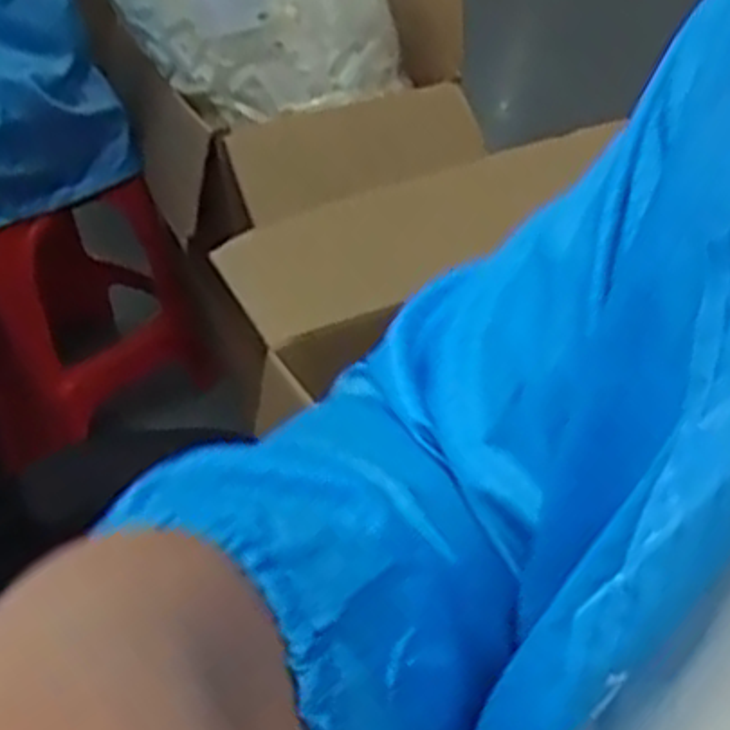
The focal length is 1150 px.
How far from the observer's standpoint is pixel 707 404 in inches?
8.65

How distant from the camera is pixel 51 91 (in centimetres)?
144.8

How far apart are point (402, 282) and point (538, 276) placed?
3.269ft

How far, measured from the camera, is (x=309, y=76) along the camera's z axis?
144.1 centimetres

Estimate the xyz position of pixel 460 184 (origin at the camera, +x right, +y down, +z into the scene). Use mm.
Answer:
(114, -215, 1367)

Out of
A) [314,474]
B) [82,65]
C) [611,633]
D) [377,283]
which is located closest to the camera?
[611,633]

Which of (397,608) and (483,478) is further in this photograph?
(483,478)

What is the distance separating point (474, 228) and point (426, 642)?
115.5cm

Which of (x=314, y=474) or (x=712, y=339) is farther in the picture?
(x=314, y=474)

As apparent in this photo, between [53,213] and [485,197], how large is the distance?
23.96 inches

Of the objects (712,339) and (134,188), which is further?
(134,188)

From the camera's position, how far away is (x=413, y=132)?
1.674 m

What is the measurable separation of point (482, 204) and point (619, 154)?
1100 mm

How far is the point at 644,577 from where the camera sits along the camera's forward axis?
0.214m

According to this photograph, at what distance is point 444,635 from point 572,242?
111mm

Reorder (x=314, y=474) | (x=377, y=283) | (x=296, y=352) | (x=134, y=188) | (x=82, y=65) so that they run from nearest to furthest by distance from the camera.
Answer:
(x=314, y=474), (x=296, y=352), (x=377, y=283), (x=82, y=65), (x=134, y=188)

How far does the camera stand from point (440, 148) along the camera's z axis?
67.96 inches

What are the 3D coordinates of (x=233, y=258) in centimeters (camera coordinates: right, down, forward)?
(-12.7, -10.3, 111.7)

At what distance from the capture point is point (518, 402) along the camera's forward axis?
0.323 metres

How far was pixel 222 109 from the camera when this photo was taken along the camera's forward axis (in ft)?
4.835

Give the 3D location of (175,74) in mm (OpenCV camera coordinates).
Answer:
(-236, -362, 1438)

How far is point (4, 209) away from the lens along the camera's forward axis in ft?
4.957

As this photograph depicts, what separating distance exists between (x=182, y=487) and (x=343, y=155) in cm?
133.8
